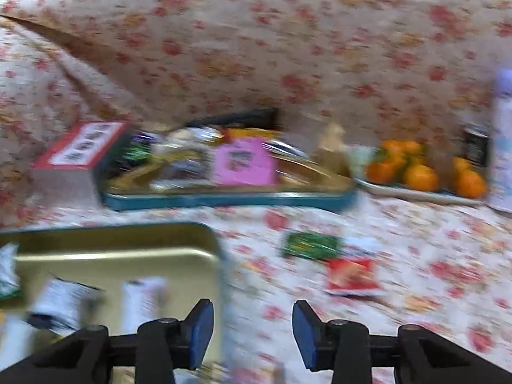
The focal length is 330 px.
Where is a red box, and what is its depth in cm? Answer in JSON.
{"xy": [79, 152], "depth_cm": 37.1}
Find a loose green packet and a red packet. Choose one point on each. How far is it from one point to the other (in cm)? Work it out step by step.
Loose green packet: at (309, 244), depth ~ 30.4 cm
Red packet: at (351, 274), depth ~ 26.6 cm
Gap across the image ~ 3.8 cm
Depth gap = 30.4 - 26.6 = 3.8 cm
Total distance = sqrt(gap across the image**2 + depth gap**2) = sqrt(3.8**2 + 3.8**2) = 5.4 cm
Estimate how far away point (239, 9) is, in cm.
36.0
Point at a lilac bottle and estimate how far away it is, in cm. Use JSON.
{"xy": [510, 144], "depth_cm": 32.1}
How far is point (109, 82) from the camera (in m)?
0.44
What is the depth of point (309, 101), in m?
0.46
